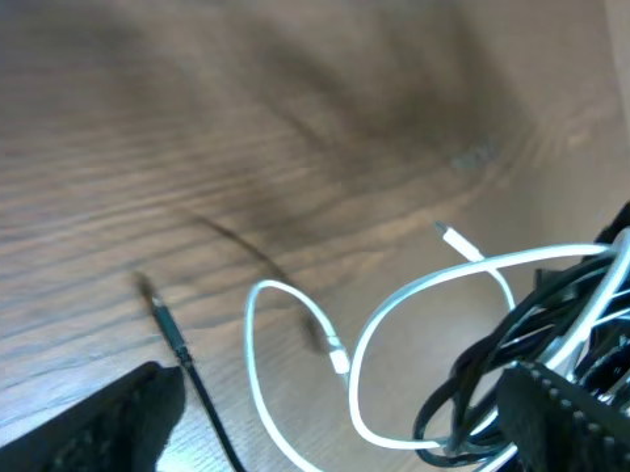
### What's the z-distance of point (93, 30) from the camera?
Around 215 millimetres.

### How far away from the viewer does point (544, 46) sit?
Maybe 528 millimetres.

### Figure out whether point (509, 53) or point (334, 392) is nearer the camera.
Point (334, 392) is closer.

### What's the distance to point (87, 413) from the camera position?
Approximately 69 millimetres.

